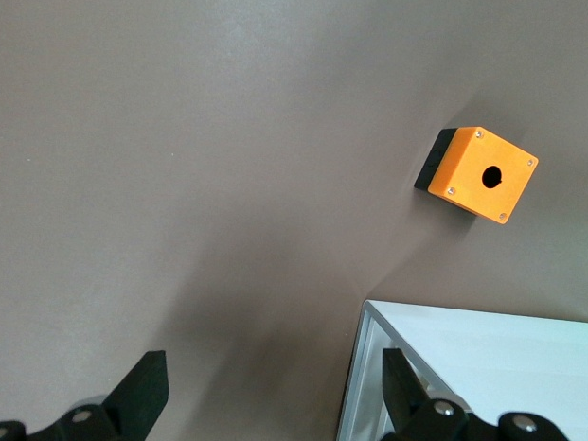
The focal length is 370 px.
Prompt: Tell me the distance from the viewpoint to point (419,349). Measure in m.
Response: 0.312 metres

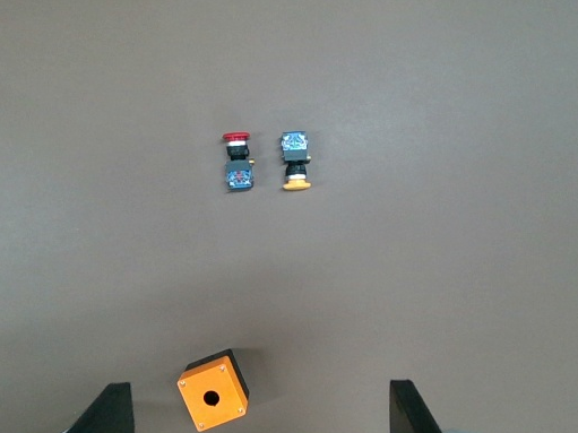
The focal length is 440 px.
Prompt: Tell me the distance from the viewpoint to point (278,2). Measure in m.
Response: 0.621 metres

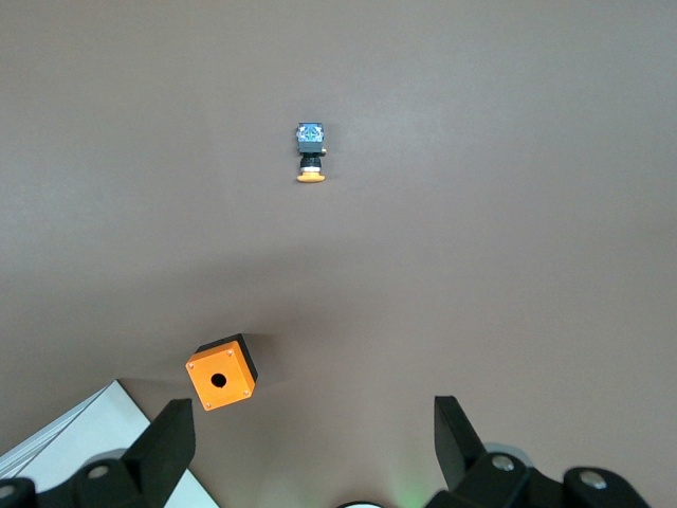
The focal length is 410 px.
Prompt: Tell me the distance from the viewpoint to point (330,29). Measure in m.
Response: 0.559 metres

